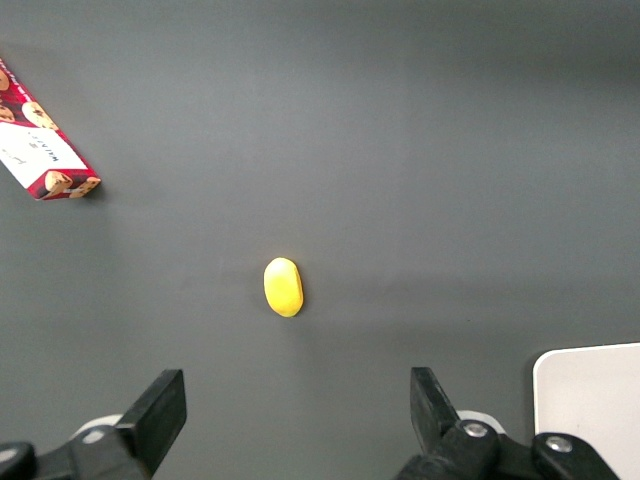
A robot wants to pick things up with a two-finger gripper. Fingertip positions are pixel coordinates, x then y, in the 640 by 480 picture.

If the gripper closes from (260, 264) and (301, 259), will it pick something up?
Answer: Yes

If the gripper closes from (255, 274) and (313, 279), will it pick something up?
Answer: Yes

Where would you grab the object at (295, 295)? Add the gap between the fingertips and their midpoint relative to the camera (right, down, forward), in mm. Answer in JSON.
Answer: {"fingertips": [[260, 288], [309, 284]], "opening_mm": 70, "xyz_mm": [-54, 59, 554]}

